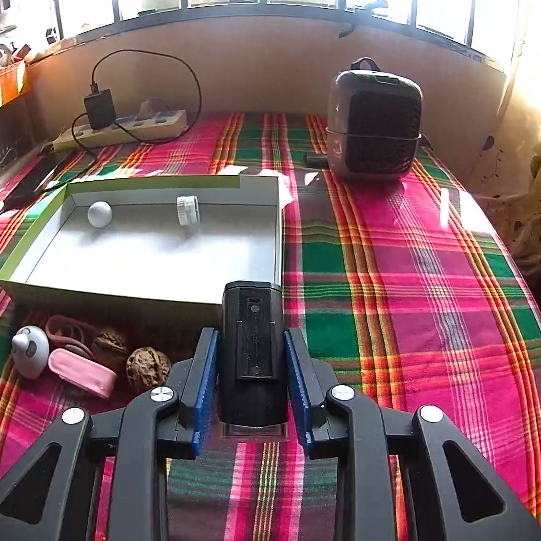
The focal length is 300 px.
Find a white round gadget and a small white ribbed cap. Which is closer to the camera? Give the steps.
White round gadget: at (29, 349), depth ≈ 16.3 cm
Small white ribbed cap: at (186, 210), depth ≈ 25.5 cm
Comparison: 16.3 < 25.5
Answer: white round gadget
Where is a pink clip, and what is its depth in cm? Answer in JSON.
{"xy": [82, 372], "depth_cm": 15.4}
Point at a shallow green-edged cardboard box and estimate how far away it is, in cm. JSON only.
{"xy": [24, 257], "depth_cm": 22.6}
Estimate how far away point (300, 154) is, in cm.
38.5
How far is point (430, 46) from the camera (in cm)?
35.9
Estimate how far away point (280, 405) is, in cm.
9.8
